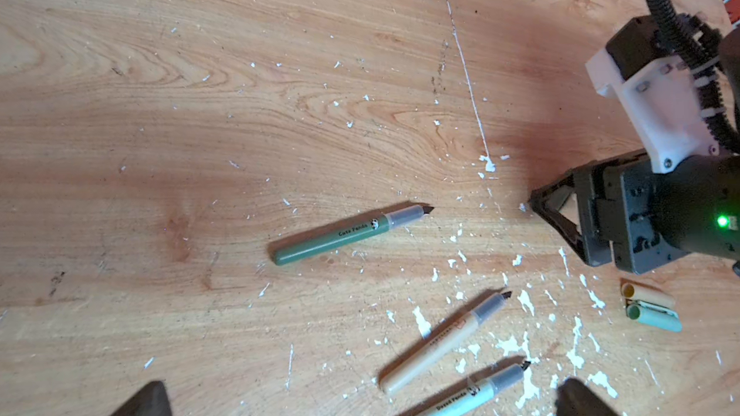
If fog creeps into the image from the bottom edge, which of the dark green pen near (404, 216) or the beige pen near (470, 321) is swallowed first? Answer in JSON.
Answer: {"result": "the beige pen"}
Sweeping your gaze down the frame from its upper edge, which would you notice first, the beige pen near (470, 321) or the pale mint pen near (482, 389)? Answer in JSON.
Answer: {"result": "the beige pen"}
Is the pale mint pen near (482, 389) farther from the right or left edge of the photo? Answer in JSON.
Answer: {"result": "left"}
